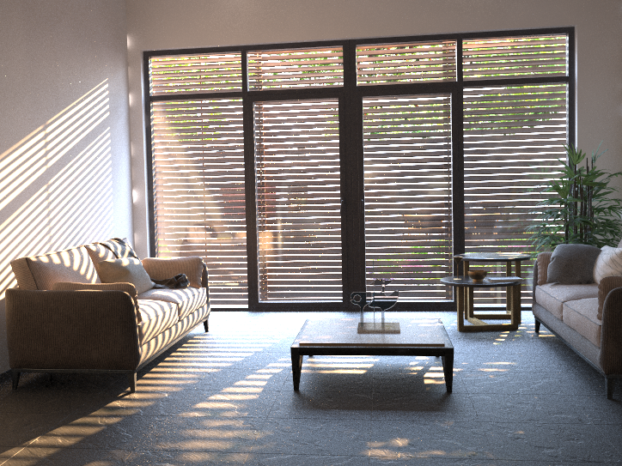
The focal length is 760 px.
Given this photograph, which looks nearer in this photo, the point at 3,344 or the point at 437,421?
the point at 437,421

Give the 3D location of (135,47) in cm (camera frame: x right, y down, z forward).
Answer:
(-193, -204, 826)

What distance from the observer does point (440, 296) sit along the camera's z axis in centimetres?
828

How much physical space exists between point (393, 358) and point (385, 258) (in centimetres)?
247

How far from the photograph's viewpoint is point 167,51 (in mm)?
8326

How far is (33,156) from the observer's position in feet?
19.5

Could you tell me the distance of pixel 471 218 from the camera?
26.9 ft

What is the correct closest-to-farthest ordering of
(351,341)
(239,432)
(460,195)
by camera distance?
(239,432), (351,341), (460,195)

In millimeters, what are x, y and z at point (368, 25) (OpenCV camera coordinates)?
(601, -2171, 8017)

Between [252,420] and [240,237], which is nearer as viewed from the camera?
[252,420]

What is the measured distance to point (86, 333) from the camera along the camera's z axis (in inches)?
196

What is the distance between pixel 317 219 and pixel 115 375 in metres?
3.45

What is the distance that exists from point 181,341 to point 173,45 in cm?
339

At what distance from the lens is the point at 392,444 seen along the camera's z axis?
3944 mm

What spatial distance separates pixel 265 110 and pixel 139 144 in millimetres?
1435

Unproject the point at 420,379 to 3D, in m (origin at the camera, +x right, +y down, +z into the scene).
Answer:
(0.75, 1.01, 5.27)

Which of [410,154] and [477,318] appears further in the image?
[410,154]

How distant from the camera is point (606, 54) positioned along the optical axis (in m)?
7.82

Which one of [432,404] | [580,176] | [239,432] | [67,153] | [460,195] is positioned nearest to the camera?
[239,432]

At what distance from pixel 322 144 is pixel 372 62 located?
102cm

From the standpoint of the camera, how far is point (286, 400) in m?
4.78

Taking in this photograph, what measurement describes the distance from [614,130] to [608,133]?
6 centimetres

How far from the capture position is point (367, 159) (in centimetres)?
827
